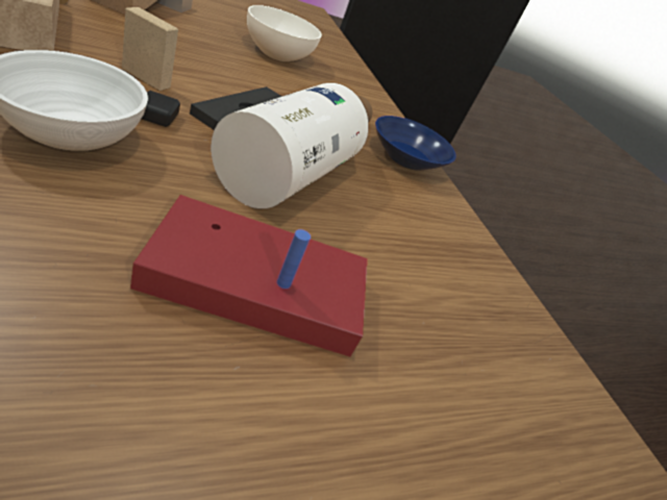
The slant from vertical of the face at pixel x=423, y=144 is 48 degrees.
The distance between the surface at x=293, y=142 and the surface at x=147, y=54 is 199 millimetres.
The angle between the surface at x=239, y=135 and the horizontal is 90 degrees.
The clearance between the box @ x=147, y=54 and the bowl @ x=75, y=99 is 66 millimetres.
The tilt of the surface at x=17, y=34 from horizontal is 90 degrees.
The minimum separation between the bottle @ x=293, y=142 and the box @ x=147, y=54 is 113 millimetres.
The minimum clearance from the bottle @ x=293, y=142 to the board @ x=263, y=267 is 29 millimetres.
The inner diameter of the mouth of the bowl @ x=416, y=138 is 86 millimetres.
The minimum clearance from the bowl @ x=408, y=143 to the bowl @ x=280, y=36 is 148 millimetres.
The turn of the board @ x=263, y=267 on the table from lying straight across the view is 6 degrees.
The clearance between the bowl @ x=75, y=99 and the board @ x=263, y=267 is 63 millimetres.
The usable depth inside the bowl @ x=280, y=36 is 34 millimetres.
